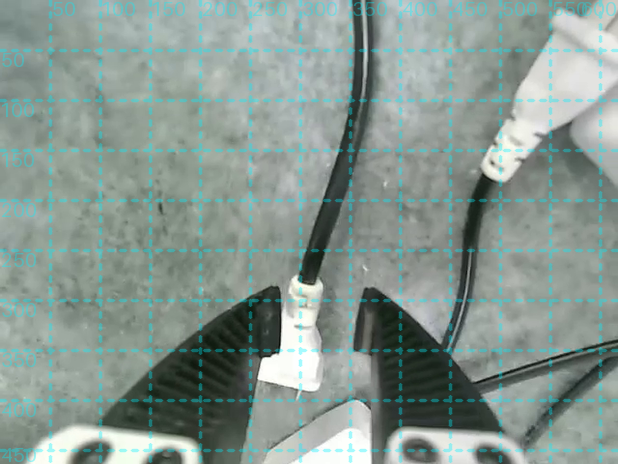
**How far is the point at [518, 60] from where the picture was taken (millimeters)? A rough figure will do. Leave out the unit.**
110

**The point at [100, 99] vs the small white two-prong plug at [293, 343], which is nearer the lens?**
point at [100, 99]

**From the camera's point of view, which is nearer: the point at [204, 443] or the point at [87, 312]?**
point at [204, 443]

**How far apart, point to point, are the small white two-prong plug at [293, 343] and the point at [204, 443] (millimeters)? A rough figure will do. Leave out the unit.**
68

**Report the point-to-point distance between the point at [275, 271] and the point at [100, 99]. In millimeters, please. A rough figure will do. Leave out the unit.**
72

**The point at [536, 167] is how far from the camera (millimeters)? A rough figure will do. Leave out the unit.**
123

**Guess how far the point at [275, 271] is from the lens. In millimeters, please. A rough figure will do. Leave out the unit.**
144

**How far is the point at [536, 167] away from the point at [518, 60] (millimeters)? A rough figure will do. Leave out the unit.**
30

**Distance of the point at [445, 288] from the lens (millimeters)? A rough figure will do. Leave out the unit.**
144

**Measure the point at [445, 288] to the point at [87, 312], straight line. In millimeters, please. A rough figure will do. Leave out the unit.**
123

